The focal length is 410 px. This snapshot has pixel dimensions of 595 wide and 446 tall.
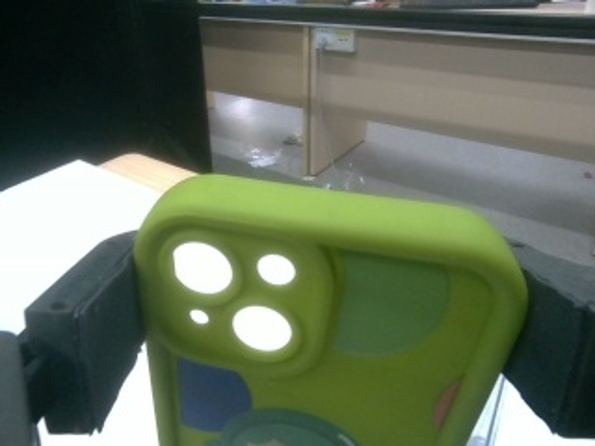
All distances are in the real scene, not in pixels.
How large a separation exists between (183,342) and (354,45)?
65.62 inches

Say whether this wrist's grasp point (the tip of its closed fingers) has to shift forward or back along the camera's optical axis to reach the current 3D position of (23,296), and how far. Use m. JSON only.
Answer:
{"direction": "forward", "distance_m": 0.261}

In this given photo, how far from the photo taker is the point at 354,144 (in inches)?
87.29

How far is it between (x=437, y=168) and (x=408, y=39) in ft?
2.421

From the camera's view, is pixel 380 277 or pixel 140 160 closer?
pixel 380 277

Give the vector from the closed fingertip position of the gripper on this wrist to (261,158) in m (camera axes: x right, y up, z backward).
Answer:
(-0.194, 0.344, -2.009)

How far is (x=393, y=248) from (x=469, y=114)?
1.602 metres

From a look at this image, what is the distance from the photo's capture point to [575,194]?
181.4 cm

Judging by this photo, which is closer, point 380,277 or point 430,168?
point 380,277

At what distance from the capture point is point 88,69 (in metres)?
1.238

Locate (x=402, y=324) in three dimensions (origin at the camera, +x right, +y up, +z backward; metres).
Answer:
(0.021, -0.020, -0.082)

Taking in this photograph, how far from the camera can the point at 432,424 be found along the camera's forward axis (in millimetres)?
90

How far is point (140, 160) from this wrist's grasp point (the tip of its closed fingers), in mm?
627

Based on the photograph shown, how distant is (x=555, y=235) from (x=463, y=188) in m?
0.414

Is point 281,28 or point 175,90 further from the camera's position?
point 281,28

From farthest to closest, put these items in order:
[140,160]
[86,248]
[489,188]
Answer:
[489,188] > [140,160] > [86,248]

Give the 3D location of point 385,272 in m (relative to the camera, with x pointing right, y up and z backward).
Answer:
(0.017, -0.009, -0.078)

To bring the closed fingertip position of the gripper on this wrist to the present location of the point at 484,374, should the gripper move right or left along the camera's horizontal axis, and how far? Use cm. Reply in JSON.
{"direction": "right", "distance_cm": 3.6}

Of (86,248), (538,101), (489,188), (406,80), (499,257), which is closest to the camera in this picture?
(499,257)

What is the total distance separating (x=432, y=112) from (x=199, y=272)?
164.1 centimetres

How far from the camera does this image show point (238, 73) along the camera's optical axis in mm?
1941

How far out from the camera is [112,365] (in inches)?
2.92

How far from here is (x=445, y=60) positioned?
4.762 feet

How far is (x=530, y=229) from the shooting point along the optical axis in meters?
1.591

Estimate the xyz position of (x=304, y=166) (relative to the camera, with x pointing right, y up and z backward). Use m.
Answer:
(0.028, 0.274, -1.967)

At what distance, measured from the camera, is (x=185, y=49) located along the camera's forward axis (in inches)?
53.84

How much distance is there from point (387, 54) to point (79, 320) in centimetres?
165.7
